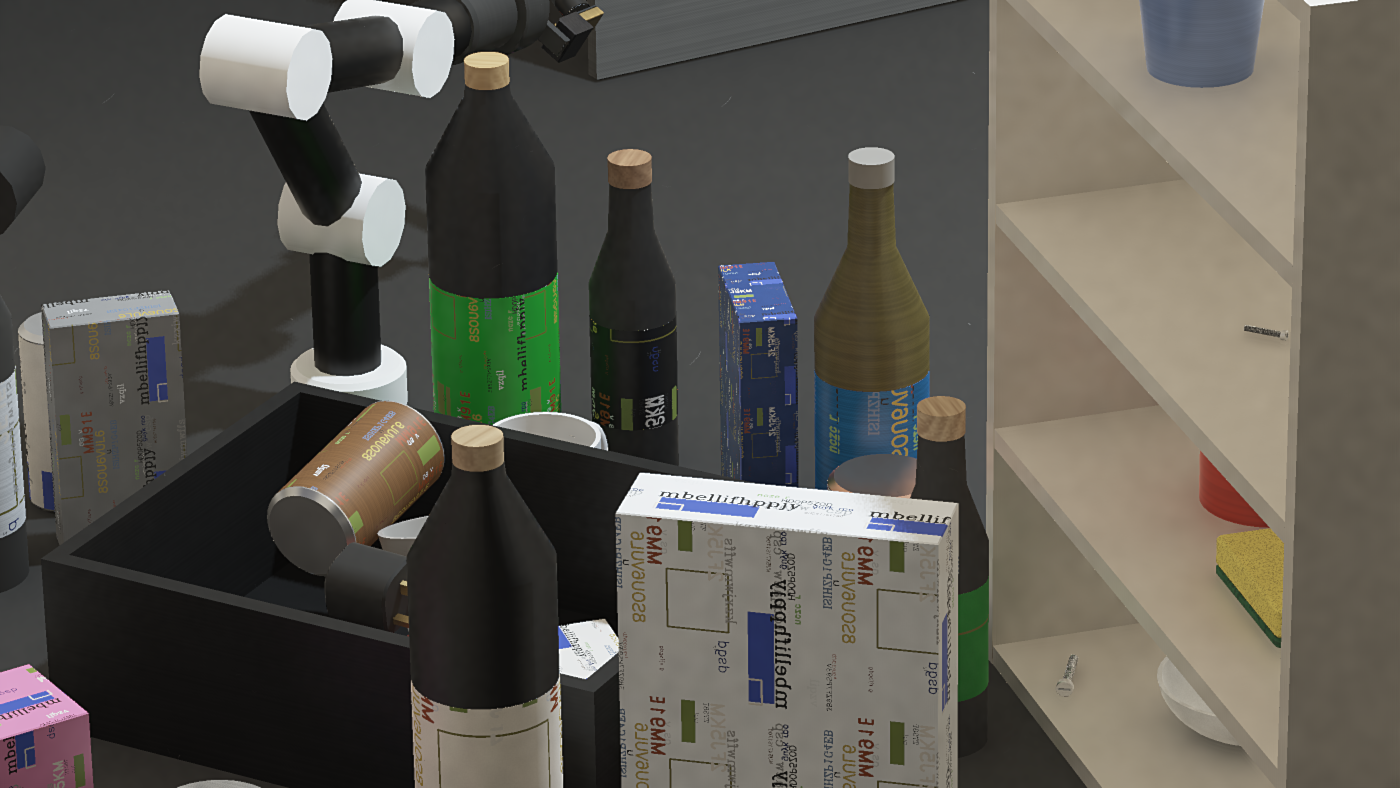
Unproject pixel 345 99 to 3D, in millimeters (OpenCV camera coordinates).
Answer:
(-286, -237, 4692)

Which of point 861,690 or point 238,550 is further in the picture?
point 238,550

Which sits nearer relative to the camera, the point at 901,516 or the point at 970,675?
the point at 901,516

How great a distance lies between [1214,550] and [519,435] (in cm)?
51.8

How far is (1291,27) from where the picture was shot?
3487mm

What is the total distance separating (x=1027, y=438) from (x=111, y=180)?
1.10 meters

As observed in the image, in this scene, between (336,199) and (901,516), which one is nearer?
(901,516)

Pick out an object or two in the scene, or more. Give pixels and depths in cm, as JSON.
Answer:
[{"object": "plug", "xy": [368, 588], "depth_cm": 363.2}, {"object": "can", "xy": [356, 485], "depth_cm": 372.2}]

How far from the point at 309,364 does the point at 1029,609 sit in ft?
2.08

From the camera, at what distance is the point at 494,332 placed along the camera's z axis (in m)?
3.95

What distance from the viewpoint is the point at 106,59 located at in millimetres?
4779

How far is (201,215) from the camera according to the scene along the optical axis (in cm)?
447.8

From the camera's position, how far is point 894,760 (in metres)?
3.36

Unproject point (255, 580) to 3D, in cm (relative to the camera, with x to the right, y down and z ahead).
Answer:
(-29.7, 12.4, 388.7)

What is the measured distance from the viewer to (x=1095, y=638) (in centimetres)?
378.2

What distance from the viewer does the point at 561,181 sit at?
4529mm

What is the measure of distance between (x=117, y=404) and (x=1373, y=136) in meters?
1.08

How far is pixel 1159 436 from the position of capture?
145.50 inches
